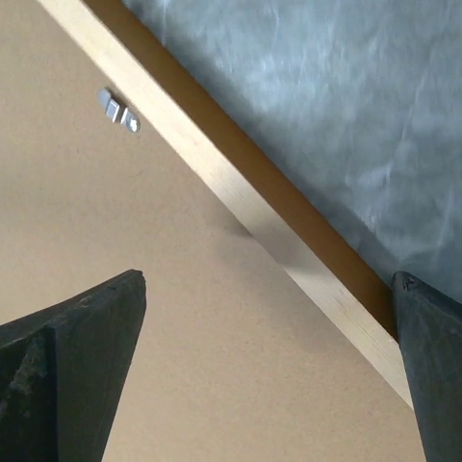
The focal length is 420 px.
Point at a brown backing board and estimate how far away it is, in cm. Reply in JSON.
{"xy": [71, 201], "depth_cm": 21.9}
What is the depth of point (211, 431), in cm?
23.7
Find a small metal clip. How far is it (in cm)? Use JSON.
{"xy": [119, 115], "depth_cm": 17.7}
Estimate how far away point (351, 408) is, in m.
0.177
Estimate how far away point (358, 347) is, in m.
0.152
